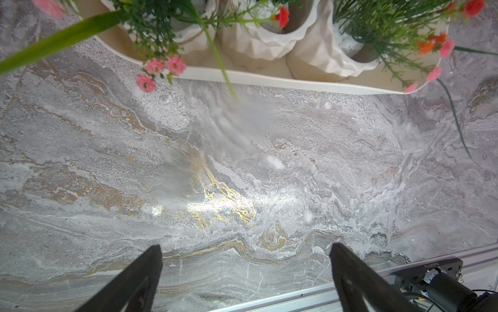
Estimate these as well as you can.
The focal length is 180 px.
Seen from the wrist camera, the long stem located at <94, 25> is offset from the fingertips by 8.1 cm left.
Pointing the TCP at the long stem located at <94, 25> means moving it in the image up.
Moving straight along its axis, the tool tip reaches the level of the long stem located at <94, 25> after 4.9 cm.
